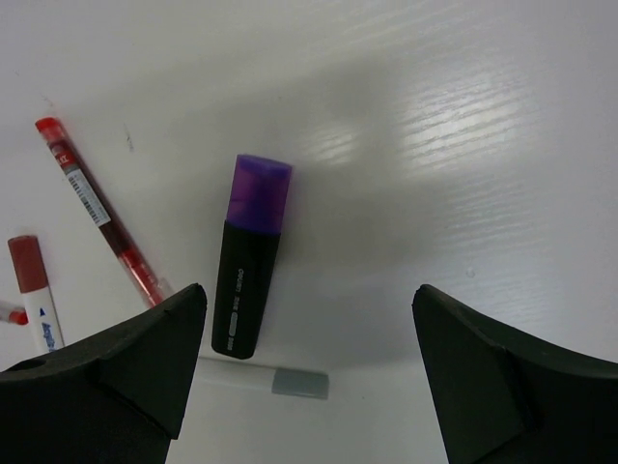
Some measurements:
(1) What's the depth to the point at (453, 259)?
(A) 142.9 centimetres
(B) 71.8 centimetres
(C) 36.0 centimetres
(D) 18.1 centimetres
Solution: D
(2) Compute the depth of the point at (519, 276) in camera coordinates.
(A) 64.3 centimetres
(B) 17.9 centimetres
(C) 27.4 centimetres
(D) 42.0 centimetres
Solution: B
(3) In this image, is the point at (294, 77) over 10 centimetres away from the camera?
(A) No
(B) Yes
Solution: B
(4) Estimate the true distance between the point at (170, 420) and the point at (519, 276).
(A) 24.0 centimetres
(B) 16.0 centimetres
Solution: B
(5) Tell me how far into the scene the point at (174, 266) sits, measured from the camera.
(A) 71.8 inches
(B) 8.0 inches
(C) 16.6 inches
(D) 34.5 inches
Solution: B
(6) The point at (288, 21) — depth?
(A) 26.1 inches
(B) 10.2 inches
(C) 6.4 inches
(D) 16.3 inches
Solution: C
